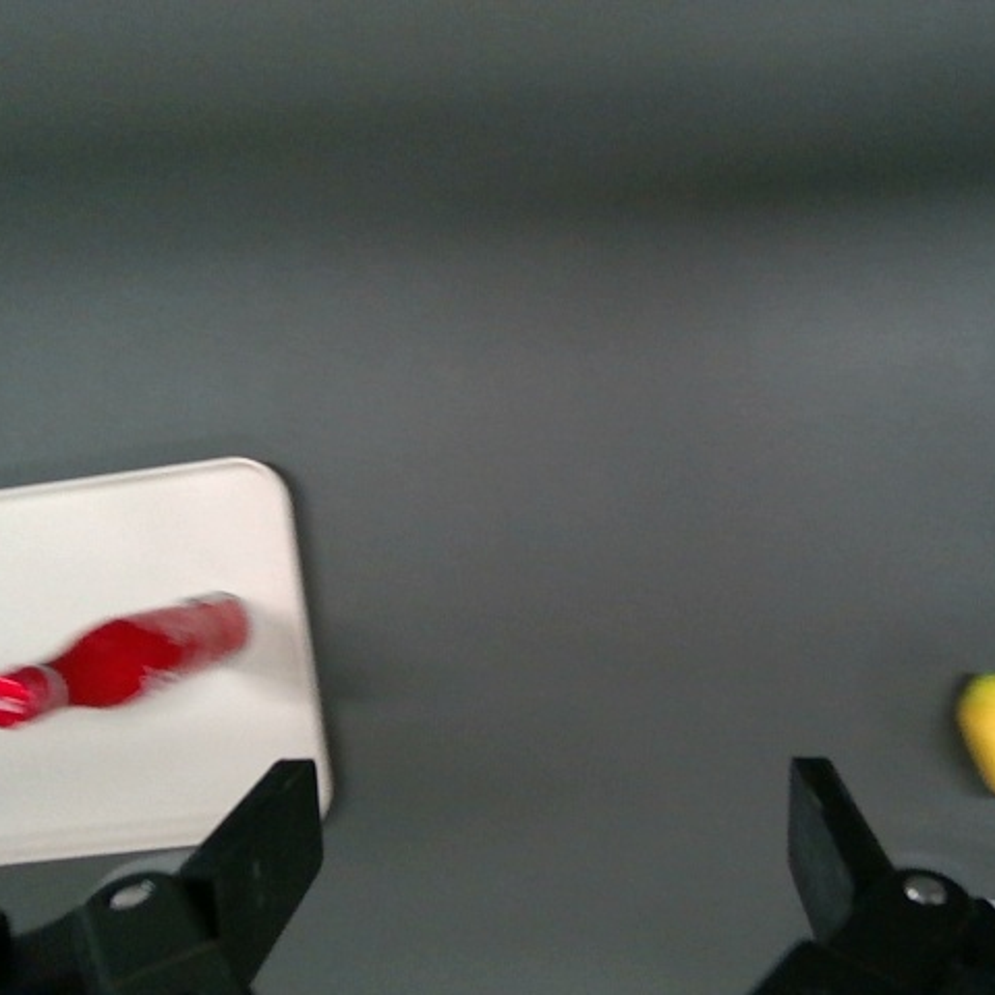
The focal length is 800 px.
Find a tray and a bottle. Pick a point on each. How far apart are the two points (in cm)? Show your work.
Tray: at (27, 564), depth ≈ 56.0 cm
Bottle: at (127, 654), depth ≈ 41.9 cm
Gap in the image plane ≈ 15.8 cm
Depth gap = 56.0 - 41.9 = 14.1 cm
Distance = sqrt(gap in the image plane^2 + depth gap^2) = sqrt(15.8^2 + 14.1^2) = 21.2 cm
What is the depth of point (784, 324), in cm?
52.8
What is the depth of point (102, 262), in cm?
55.0
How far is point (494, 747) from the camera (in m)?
0.551
